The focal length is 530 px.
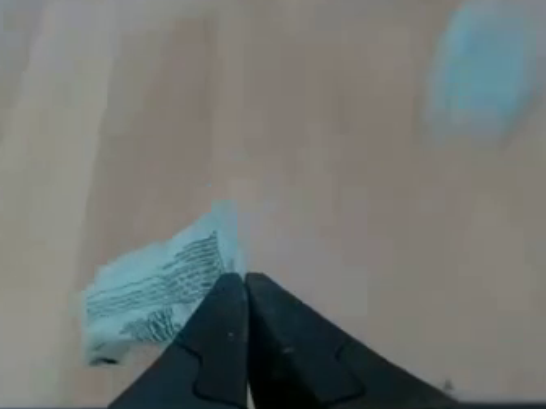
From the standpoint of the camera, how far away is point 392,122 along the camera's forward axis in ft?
0.66

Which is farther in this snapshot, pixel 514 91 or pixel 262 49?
pixel 262 49

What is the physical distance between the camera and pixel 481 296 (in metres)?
0.16

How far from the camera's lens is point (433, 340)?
0.15 metres

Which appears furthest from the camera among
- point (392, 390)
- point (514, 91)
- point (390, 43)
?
point (390, 43)

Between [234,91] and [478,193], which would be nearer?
[478,193]

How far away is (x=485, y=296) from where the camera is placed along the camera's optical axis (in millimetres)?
158

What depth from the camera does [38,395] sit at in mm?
146

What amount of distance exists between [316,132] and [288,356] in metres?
0.14

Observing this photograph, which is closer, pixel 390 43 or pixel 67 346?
pixel 67 346

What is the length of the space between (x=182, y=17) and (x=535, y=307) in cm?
19.6

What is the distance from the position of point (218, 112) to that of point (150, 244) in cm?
6.6

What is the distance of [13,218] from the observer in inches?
7.38

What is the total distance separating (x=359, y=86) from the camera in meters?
0.21

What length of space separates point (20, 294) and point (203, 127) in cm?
9.4

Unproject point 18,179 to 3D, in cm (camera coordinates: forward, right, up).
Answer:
(20.0, -10.3, 1.0)

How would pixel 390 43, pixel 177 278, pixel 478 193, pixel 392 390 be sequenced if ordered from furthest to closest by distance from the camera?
pixel 390 43
pixel 478 193
pixel 177 278
pixel 392 390

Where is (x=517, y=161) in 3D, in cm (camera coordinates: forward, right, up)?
(18.7, 7.9, 1.4)

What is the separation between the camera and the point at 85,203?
18.9cm

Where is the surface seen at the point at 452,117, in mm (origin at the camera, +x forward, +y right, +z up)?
(200, 63, 31)

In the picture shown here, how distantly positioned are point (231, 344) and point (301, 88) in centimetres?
16.0

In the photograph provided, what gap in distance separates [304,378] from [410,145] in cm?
14.2

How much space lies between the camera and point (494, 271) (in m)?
0.16
